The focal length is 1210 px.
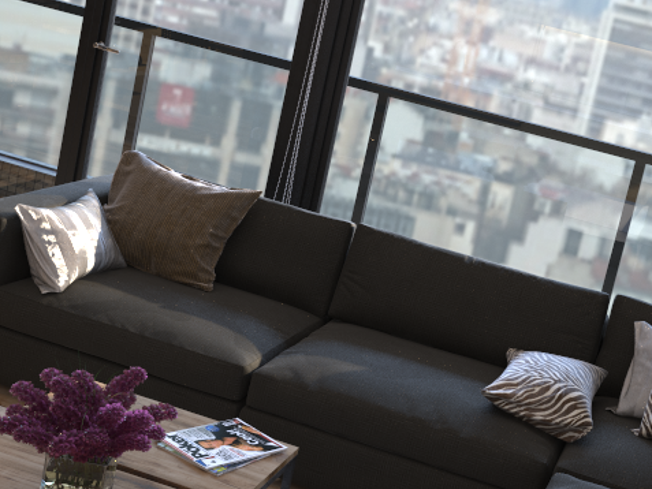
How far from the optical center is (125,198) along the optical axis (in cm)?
446

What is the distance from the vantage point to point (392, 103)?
4.83 metres

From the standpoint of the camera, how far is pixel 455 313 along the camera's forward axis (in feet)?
13.9

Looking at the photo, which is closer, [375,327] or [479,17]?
[375,327]

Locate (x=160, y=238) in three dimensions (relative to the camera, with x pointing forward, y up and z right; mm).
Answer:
(4372, 24, -578)

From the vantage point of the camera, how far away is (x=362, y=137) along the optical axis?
4901mm

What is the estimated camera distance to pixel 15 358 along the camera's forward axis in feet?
13.3

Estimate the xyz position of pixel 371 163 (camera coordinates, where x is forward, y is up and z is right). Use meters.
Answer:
(4.91, 0.33, 0.18)

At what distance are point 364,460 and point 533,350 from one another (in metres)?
0.81

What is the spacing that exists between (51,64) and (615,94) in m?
2.40

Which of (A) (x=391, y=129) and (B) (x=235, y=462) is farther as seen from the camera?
(A) (x=391, y=129)

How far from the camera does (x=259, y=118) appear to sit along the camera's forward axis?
5.04m

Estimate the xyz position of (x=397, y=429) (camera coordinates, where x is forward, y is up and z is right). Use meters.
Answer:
(3.64, -0.55, 0.21)

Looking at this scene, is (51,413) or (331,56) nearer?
(51,413)

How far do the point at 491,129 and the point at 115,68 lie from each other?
164 centimetres

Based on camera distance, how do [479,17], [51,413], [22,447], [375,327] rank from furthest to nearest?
[479,17]
[375,327]
[22,447]
[51,413]

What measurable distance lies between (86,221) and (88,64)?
4.09 feet

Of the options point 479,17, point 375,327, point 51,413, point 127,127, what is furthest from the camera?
point 127,127

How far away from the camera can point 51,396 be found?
3280 mm

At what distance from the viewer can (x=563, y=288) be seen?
13.7 ft

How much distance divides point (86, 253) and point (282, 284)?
71cm

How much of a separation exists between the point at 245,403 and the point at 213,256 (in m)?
0.72

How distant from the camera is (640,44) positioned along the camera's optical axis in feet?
14.6
